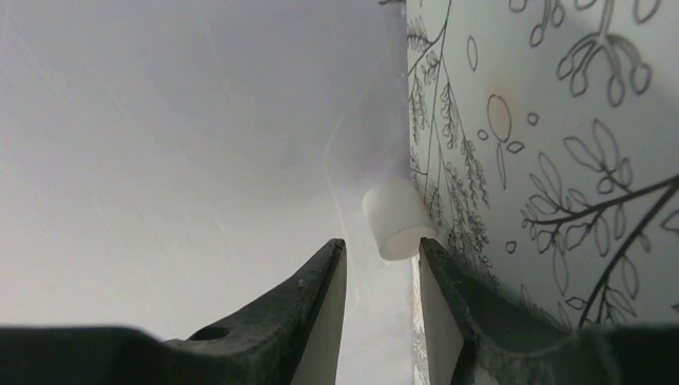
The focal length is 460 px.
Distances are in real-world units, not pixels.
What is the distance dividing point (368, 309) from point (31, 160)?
6.12 inches

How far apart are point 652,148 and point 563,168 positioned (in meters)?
0.018

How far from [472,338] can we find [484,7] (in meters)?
0.055

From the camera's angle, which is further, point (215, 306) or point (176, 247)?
point (215, 306)

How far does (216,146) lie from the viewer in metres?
0.133

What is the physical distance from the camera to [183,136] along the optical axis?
0.128 m

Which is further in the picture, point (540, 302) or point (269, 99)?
point (269, 99)

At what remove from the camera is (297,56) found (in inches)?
4.73

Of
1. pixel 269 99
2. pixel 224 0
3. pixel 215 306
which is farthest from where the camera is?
pixel 215 306

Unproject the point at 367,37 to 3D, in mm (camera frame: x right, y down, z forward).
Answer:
(8, -41, 121)

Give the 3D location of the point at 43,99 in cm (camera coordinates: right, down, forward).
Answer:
(-6.8, -2.1, 11.1)

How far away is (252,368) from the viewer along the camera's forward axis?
0.051m

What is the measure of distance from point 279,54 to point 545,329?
0.089m

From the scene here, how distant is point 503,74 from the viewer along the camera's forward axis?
75 mm

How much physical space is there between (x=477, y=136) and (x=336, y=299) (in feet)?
0.190

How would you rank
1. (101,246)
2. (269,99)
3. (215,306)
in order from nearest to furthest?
(269,99) < (101,246) < (215,306)

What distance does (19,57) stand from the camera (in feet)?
0.340

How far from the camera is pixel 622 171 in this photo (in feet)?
0.171

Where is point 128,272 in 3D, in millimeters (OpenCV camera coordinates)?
(-70, 27, 160)

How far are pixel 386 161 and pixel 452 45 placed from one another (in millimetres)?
67

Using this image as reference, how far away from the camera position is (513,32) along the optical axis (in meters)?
0.068

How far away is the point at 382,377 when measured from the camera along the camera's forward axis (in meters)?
0.299

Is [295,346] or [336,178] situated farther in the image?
[336,178]
